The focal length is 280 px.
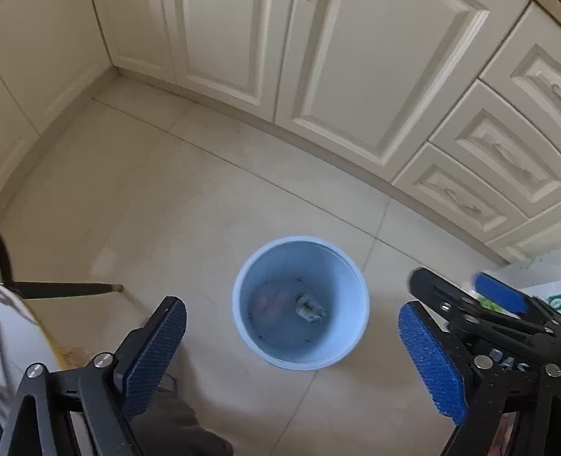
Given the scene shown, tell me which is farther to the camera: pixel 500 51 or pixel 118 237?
pixel 118 237

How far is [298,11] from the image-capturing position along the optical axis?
1.450 feet

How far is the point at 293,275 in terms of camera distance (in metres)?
0.64

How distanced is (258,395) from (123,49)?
1145mm

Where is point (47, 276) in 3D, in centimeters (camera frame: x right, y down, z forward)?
(-67.4, 14.4, 61.7)

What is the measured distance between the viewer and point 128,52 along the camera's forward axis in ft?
2.52

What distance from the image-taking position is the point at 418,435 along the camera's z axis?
22.43 inches

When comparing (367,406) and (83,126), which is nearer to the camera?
(367,406)

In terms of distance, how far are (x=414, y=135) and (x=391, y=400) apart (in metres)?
0.65

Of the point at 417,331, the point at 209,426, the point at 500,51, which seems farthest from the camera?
the point at 209,426

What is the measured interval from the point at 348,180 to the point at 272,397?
2.031 ft

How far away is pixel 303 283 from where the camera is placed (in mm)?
642

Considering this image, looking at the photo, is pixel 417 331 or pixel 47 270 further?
pixel 47 270

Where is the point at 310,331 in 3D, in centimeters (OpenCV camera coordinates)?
(6.5, 23.4, 62.0)

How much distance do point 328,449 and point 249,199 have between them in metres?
0.69

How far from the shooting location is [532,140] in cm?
38.6

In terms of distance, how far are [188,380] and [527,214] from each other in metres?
0.94

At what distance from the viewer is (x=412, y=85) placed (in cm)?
47.1

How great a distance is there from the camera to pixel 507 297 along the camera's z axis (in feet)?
0.57

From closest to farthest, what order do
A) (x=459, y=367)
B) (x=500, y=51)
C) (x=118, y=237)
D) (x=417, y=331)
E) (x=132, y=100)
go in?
(x=459, y=367) → (x=417, y=331) → (x=500, y=51) → (x=118, y=237) → (x=132, y=100)

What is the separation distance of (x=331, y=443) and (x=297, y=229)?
568 mm

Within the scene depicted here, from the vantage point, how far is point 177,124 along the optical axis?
0.83 m

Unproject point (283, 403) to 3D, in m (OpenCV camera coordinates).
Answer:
(0.003, 0.412, 0.586)
